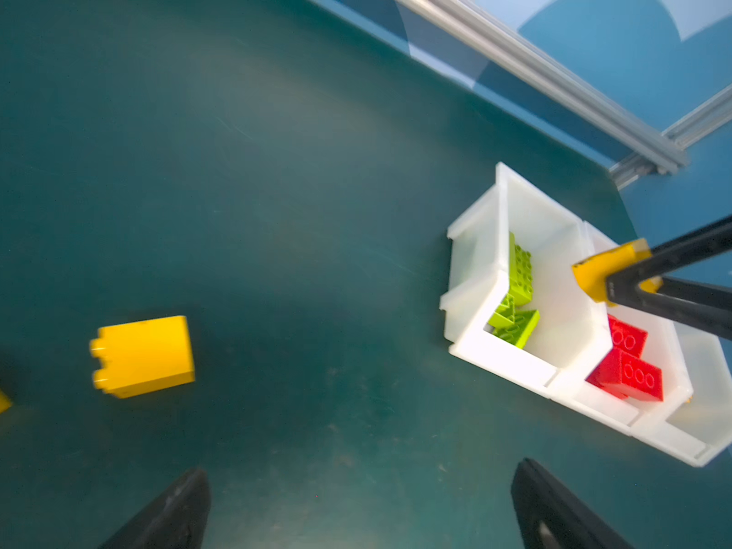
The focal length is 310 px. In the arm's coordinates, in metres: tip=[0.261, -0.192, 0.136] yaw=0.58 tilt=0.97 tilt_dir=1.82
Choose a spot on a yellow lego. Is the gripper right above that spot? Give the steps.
Yellow lego: pixel (143, 351)
Going straight down, the gripper lands at: (267, 466)
Offset right in the image ≈ -0.077 m
Offset up in the image ≈ 0.054 m
Image right, in the arm's axes = (cos(yaw), sin(yaw)) = (cos(0.58), sin(0.58)) = (0.836, 0.548)
Image up, in the arm's axes = (-sin(yaw), cos(yaw)) = (-0.548, 0.836)
Move = offset right × image right + offset up × image up = -0.077 × (0.836, 0.548) + 0.054 × (-0.548, 0.836) = (-0.094, 0.003) m
New position = tip + move = (0.261, -0.192) + (-0.094, 0.003) = (0.167, -0.189) m
Distance to move = √((-0.094)² + 0.003²) = 0.094 m
Lined up (within 0.02 m)? 0.094 ≥ 0.02, so no
